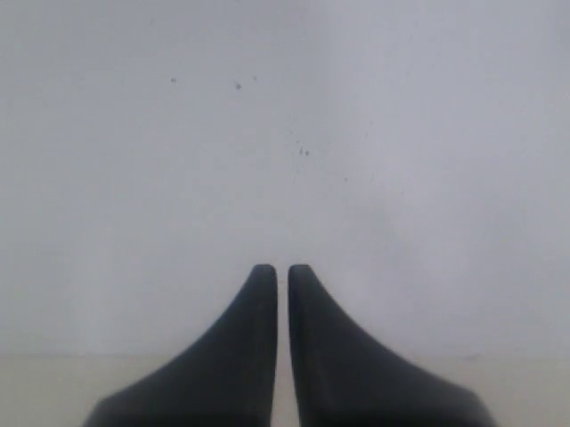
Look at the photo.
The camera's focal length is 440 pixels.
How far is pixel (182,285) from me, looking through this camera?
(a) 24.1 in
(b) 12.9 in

a

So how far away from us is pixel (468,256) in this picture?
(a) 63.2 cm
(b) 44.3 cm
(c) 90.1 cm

a

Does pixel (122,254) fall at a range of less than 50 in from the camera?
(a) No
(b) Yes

b

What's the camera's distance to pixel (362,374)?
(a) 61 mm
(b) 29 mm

a

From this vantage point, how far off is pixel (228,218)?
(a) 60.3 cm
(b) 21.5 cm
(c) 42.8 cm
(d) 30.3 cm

a

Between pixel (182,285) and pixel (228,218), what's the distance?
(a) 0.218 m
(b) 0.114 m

b

